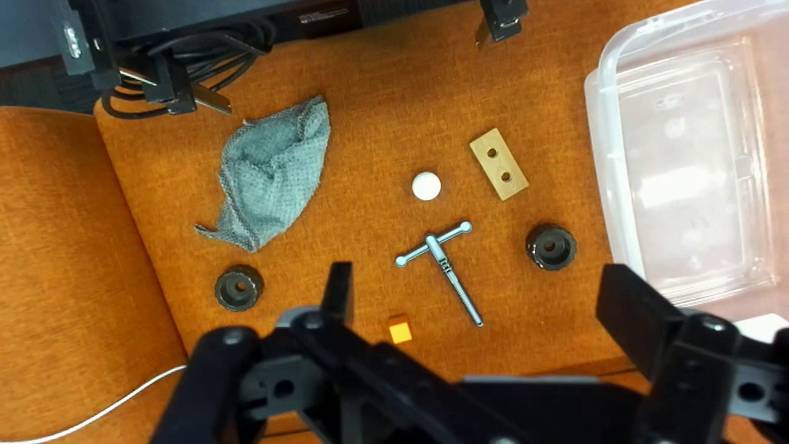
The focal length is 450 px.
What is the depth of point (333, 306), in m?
0.126
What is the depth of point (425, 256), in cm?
61.0
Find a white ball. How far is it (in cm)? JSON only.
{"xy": [426, 185], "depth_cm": 56.2}
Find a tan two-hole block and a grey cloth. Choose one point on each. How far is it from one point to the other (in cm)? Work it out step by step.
Tan two-hole block: pixel (499, 164), depth ≈ 56.2 cm
Grey cloth: pixel (274, 170), depth ≈ 56.7 cm
Difference in the image plane ≈ 28.1 cm
Depth difference = 56.7 - 56.2 = 0.5 cm
Total distance = sqrt(difference in the image plane^2 + depth difference^2) = sqrt(28.1^2 + 0.5^2) = 28.1 cm
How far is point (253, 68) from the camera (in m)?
0.569
